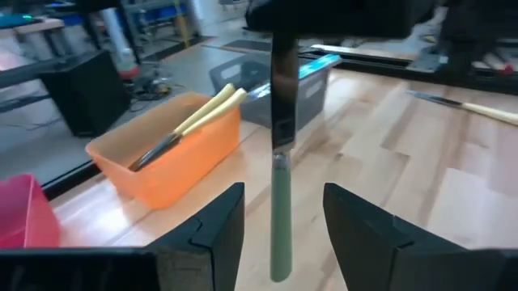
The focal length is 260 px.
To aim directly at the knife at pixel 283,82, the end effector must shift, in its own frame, up.
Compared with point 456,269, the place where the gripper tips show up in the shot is higher.
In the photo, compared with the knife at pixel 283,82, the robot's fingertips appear lower.
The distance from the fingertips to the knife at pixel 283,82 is 0.05m.
